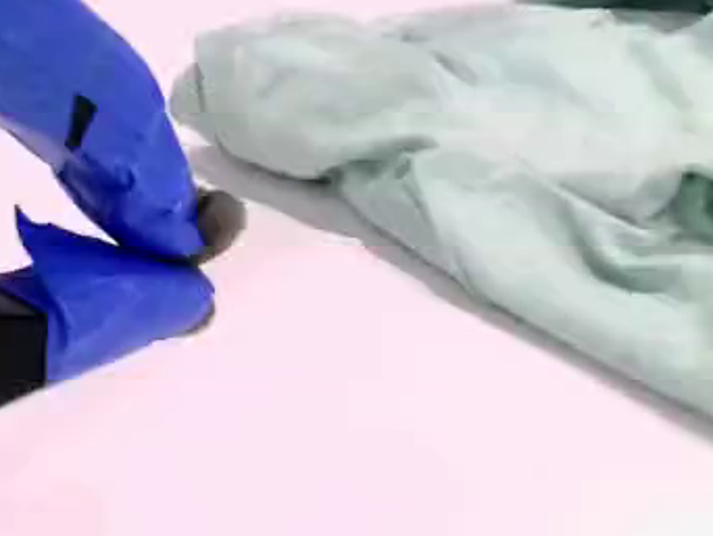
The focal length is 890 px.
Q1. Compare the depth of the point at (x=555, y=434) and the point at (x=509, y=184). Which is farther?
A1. the point at (x=509, y=184)

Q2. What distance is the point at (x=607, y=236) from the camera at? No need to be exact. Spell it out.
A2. twenty centimetres

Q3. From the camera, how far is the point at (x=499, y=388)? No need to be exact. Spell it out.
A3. nineteen centimetres

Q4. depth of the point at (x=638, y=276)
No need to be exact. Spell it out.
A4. nineteen centimetres

